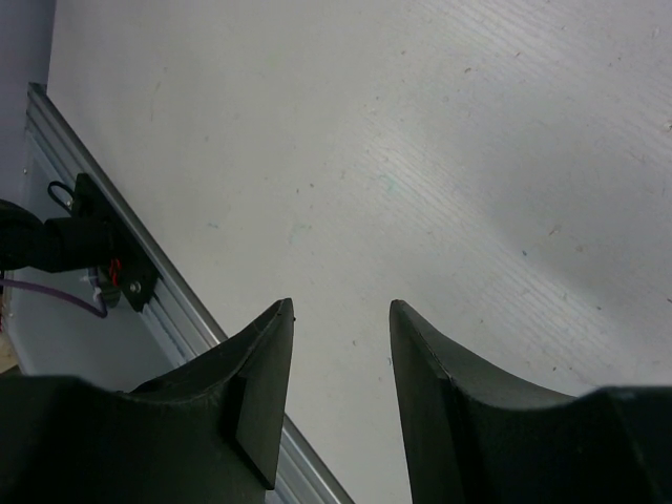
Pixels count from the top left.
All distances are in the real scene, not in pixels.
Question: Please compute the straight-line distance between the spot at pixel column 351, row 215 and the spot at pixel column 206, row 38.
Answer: roughly 0.22 metres

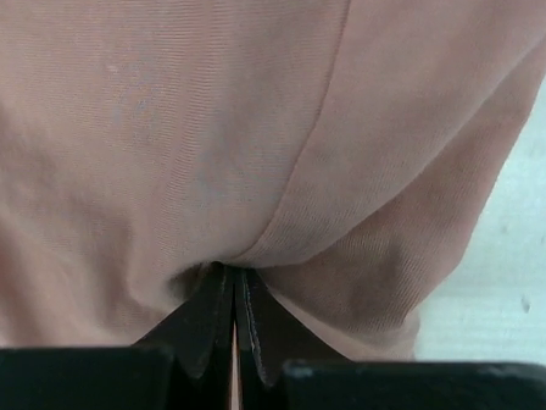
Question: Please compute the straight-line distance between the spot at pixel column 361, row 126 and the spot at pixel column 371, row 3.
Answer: roughly 0.03 metres

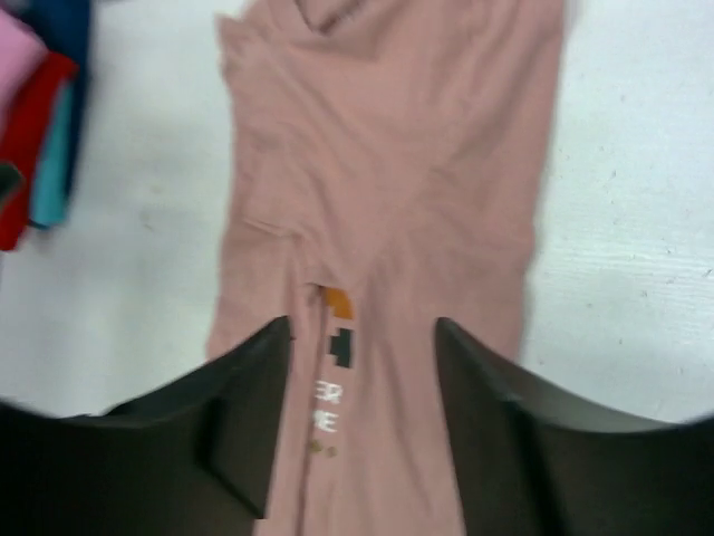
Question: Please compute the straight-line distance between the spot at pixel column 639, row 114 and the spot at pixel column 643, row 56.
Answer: roughly 0.03 metres

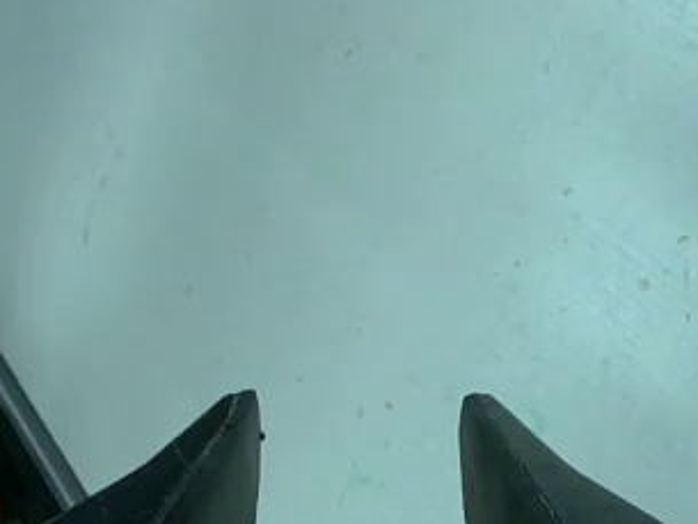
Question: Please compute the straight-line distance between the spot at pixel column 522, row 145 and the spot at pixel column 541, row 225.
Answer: roughly 0.03 metres

